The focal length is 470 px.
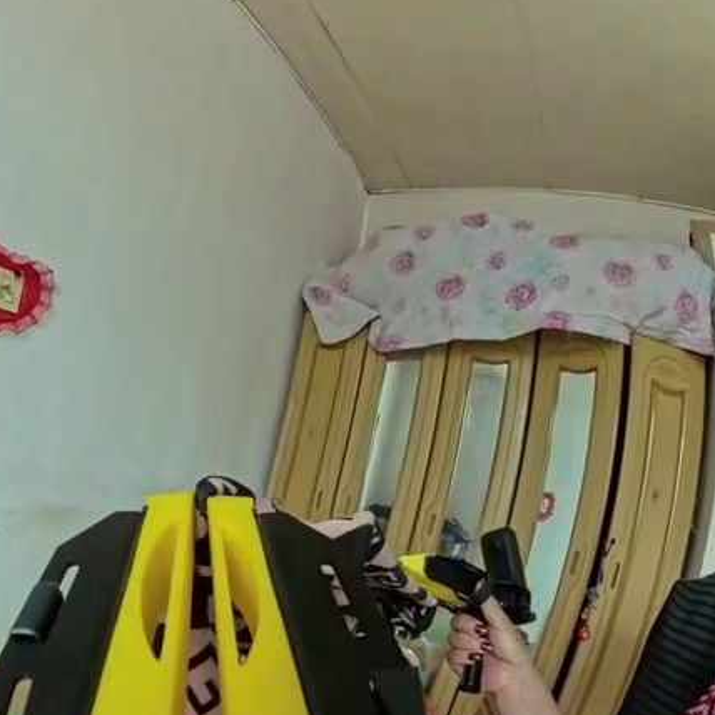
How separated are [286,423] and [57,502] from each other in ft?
4.781

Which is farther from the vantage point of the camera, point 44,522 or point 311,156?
point 311,156

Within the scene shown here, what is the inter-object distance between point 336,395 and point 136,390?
118.6cm

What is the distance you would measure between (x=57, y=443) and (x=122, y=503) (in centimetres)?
36.2

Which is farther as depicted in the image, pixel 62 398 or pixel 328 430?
pixel 328 430

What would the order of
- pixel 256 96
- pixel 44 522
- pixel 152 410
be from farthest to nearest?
pixel 256 96 > pixel 152 410 > pixel 44 522

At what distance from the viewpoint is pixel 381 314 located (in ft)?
8.435

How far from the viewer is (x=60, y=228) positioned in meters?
1.327

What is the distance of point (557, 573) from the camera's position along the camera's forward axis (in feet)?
6.168

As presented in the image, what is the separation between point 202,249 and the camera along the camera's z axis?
1.989 meters

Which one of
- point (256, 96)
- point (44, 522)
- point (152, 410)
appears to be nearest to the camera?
point (44, 522)

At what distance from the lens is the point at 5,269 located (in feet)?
3.727

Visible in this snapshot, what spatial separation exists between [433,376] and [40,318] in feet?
5.989

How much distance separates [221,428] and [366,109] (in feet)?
7.510

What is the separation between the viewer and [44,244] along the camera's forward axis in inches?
49.84

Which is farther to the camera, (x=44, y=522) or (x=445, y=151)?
(x=445, y=151)

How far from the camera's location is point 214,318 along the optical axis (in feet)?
6.728

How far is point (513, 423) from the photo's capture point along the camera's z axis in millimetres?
2251

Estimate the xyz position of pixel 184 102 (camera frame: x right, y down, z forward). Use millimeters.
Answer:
(-647, -1163, 1907)

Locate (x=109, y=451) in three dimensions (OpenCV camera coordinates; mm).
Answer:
(-863, 300, 1479)

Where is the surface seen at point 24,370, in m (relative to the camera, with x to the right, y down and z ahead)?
(-0.964, -0.022, 1.176)

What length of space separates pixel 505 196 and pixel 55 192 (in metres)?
2.971

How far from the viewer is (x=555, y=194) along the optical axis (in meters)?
3.315
